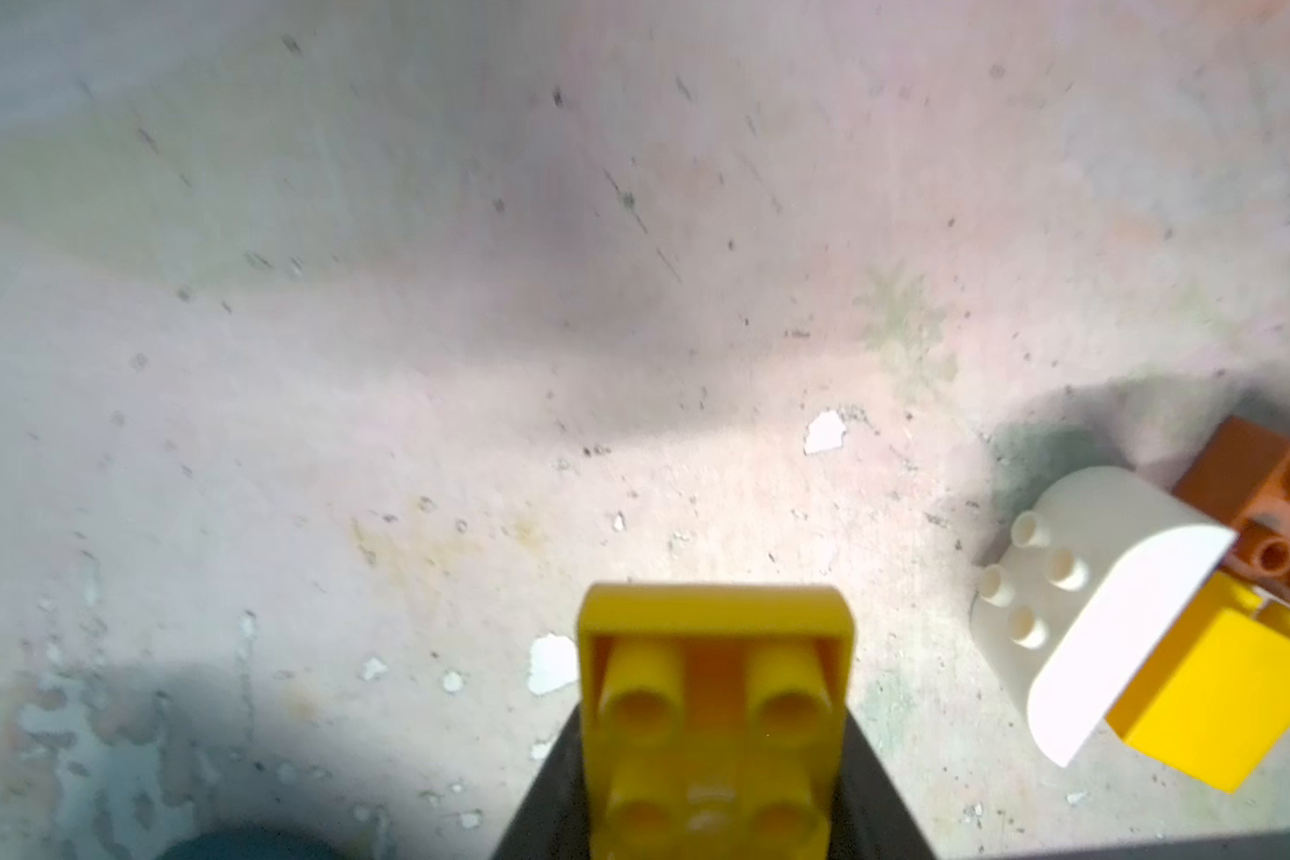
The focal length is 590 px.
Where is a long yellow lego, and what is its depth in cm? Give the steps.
Position in the image: (1228, 681)
Endpoints: (1165, 762), (1285, 605)
Size in the image = √((1285 - 1165)² + (762 - 605)²) = 198 px
True size ≈ 4.5 cm
Distance = focal length × true size / size in the image = 590 × 4.5 / 198 = 13.4 cm
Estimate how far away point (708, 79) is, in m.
0.135
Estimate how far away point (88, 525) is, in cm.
16.5
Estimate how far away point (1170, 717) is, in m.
0.140
